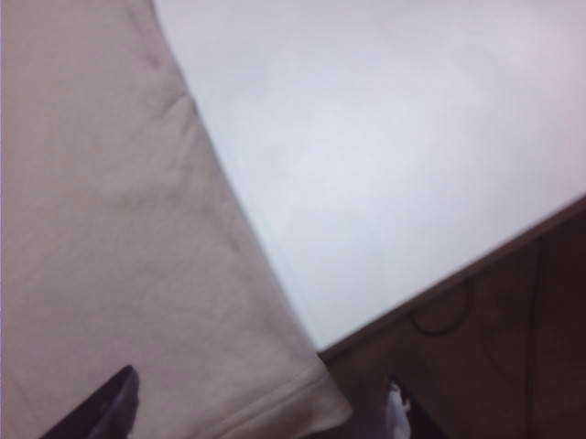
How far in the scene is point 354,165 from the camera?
0.187 metres

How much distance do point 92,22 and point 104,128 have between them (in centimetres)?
9.6

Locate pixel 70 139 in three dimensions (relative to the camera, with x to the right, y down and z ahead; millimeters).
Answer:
(-165, -57, 302)

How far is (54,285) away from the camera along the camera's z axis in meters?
0.280

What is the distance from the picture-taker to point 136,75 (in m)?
0.278

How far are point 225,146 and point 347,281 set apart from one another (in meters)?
0.102

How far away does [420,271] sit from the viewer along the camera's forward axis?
0.164 meters

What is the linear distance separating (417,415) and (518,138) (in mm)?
115

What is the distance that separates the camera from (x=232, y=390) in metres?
0.191

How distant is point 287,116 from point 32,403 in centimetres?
24.6

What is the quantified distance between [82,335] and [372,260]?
0.622 ft

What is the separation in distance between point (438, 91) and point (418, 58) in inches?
0.75

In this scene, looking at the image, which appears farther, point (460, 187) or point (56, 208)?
point (56, 208)

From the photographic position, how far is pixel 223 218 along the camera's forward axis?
0.219m

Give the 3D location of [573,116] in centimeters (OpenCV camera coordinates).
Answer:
(9.7, -3.6, 14.7)

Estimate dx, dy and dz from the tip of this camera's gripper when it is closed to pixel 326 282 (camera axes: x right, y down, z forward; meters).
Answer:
(0.021, -0.009, 0.087)

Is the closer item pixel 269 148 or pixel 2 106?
pixel 269 148

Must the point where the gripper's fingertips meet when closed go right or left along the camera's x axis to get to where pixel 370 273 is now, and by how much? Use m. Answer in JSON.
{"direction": "right", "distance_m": 0.039}

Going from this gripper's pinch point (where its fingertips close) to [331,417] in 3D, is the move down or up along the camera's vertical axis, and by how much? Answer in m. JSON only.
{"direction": "down", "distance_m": 0.045}

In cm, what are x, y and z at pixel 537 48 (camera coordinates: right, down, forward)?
(9.0, -6.4, 15.8)

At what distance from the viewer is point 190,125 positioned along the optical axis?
0.244m

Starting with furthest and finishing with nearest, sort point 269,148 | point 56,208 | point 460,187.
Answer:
1. point 56,208
2. point 269,148
3. point 460,187

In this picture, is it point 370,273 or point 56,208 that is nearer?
point 370,273

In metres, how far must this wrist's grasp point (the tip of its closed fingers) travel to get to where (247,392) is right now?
0.100

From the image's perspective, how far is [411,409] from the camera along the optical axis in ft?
0.281

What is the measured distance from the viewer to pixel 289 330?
0.186m

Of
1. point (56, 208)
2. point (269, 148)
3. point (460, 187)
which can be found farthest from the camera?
point (56, 208)
